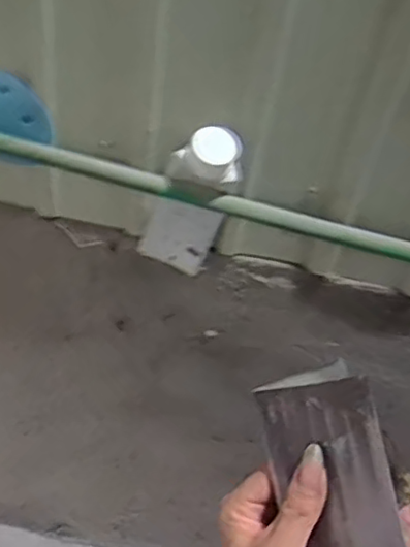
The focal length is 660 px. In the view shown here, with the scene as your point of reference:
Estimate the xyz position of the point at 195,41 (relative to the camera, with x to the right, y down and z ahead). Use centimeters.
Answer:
(-0.9, -21.9, 62.3)

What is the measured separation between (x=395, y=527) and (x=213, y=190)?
42.7cm

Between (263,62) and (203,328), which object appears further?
(203,328)

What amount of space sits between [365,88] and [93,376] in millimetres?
598

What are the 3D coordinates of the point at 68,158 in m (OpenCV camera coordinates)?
(-0.150, -0.127, 0.715)

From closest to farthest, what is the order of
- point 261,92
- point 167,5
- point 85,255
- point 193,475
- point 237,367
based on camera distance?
point 167,5 < point 261,92 < point 85,255 < point 237,367 < point 193,475

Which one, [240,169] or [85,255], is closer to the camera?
[240,169]

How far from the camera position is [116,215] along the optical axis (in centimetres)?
79.3

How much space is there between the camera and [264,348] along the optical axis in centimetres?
91.1

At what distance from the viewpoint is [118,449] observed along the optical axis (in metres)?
1.160

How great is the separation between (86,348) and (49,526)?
638mm

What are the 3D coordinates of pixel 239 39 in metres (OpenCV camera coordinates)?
(0.032, -0.221, 0.627)

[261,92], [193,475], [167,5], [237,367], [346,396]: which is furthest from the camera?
[193,475]

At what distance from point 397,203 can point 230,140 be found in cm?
21.5

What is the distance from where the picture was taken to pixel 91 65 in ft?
2.094

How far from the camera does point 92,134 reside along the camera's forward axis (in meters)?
0.695

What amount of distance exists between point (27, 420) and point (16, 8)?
0.736 meters

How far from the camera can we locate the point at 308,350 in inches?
35.45

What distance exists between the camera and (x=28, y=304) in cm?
93.3

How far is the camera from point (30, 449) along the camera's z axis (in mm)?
1194

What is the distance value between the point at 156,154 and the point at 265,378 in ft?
1.282

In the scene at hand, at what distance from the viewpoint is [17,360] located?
1028 millimetres

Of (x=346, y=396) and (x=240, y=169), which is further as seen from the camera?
(x=240, y=169)
